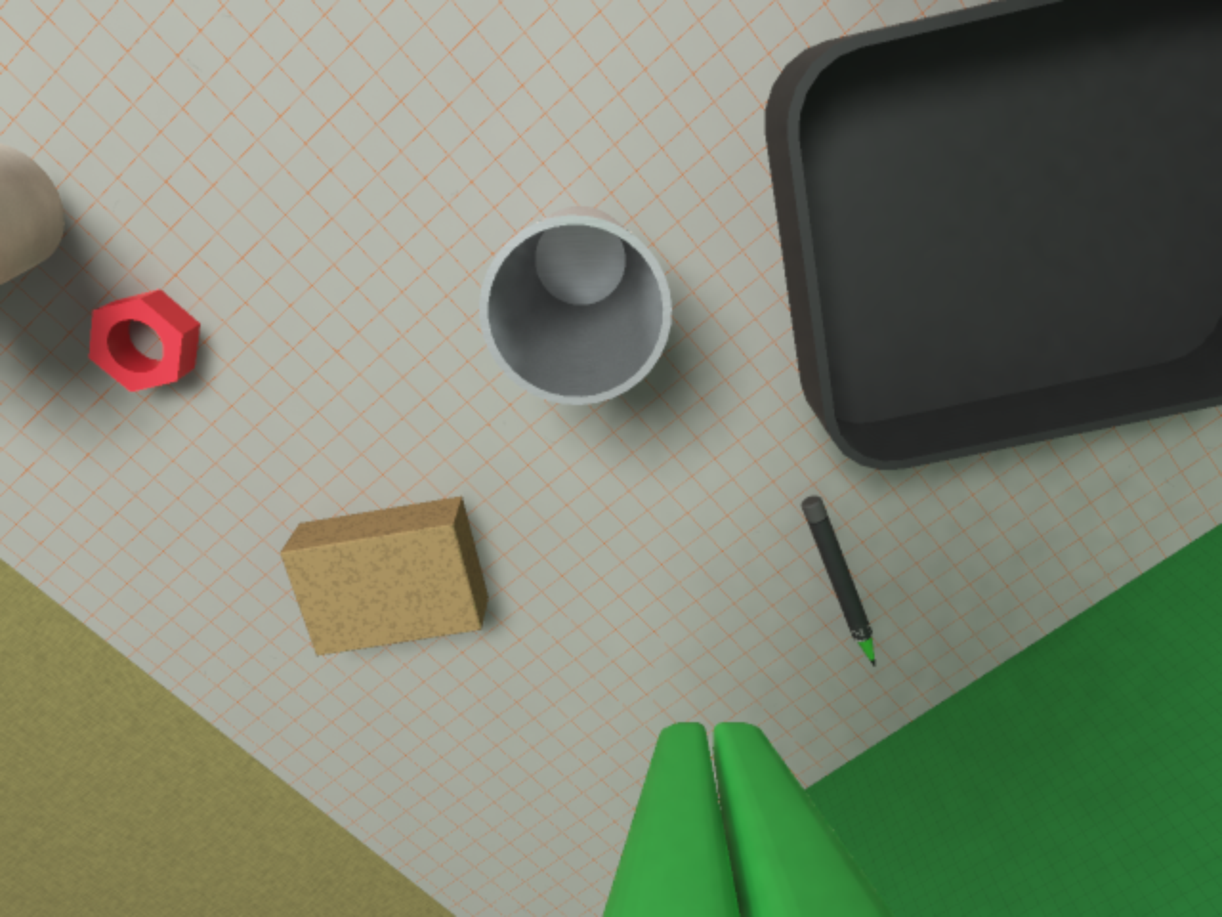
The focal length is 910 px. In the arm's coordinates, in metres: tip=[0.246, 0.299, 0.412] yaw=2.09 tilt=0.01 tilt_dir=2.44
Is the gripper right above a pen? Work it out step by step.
Pen: at (839, 574)
Where the gripper would land: (623, 241)
Error right in the image ≈ 0.109 m
Error up in the image ≈ -0.170 m
Image right, in the arm's axes = (cos(yaw), sin(yaw)) = (cos(2.09), sin(2.09)) = (-0.496, 0.868)
Image up, in the arm's axes = (-sin(yaw), cos(yaw)) = (-0.868, -0.496)
Move = error right × image right + error up × image up = 0.109 × (-0.496, 0.868) + (-0.170) × (-0.868, -0.496) = (0.093, 0.179) m
New position = tip + move = (0.246, 0.299) + (0.093, 0.179) = (0.339, 0.478) m
Length of the move = √(0.093² + 0.179²) = 0.202 m
Lined up (within 0.02 m)? 0.202 ≥ 0.02, so no
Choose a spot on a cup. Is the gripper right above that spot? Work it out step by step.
Cup: at (575, 308)
Where the gripper would land: (623, 241)
Error right in the image ≈ -0.021 m
Error up in the image ≈ -0.032 m
Image right, in the arm's axes = (cos(yaw), sin(yaw)) = (cos(2.09), sin(2.09)) = (-0.496, 0.868)
Image up, in the arm's axes = (-sin(yaw), cos(yaw)) = (-0.868, -0.496)
Move = error right × image right + error up × image up = -0.021 × (-0.496, 0.868) + (-0.032) × (-0.868, -0.496) = (0.038, -0.002) m
New position = tip + move = (0.246, 0.299) + (0.038, -0.002) = (0.284, 0.297) m
Length of the move = √(0.038² + (-0.002)²) = 0.038 m
Lined up (within 0.02 m)? 0.038 ≥ 0.02, so no
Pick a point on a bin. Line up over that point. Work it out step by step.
Bin: at (1003, 224)
Where the gripper would land: (623, 241)
Error right in the image ≈ 0.170 m
Error up in the image ≈ 0.003 m
Image right, in the arm's axes = (cos(yaw), sin(yaw)) = (cos(2.09), sin(2.09)) = (-0.496, 0.868)
Image up, in the arm's axes = (-sin(yaw), cos(yaw)) = (-0.868, -0.496)
Move = error right × image right + error up × image up = 0.170 × (-0.496, 0.868) + 0.003 × (-0.868, -0.496) = (-0.087, 0.146) m
New position = tip + move = (0.246, 0.299) + (-0.087, 0.146) = (0.159, 0.445) m
Length of the move = √((-0.087)² + 0.146²) = 0.170 m
Already lined up (within 0.02 m)? 0.170 ≥ 0.02, so no
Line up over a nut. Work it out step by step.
Nut: at (125, 352)
Where the gripper would land: (623, 241)
Error right in the image ≈ -0.227 m
Error up in the image ≈ -0.049 m
Image right, in the arm's axes = (cos(yaw), sin(yaw)) = (cos(2.09), sin(2.09)) = (-0.496, 0.868)
Image up, in the arm's axes = (-sin(yaw), cos(yaw)) = (-0.868, -0.496)
Move = error right × image right + error up × image up = -0.227 × (-0.496, 0.868) + (-0.049) × (-0.868, -0.496) = (0.155, -0.173) m
New position = tip + move = (0.246, 0.299) + (0.155, -0.173) = (0.401, 0.126) m
Length of the move = √(0.155² + (-0.173)²) = 0.232 m
Already lined up (within 0.02 m)? 0.232 ≥ 0.02, so no
